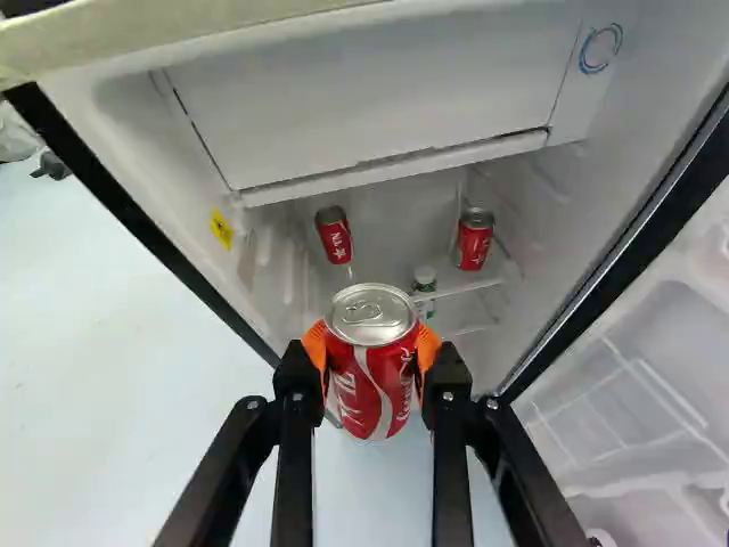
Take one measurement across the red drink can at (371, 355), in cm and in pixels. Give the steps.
Real span ≈ 12.5 cm
Endpoints: (371, 284), (371, 439)
Span in pixels = 439 − 284 = 155 px
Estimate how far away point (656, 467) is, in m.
0.27
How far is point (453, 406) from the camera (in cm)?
12.2
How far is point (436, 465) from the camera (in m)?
0.10
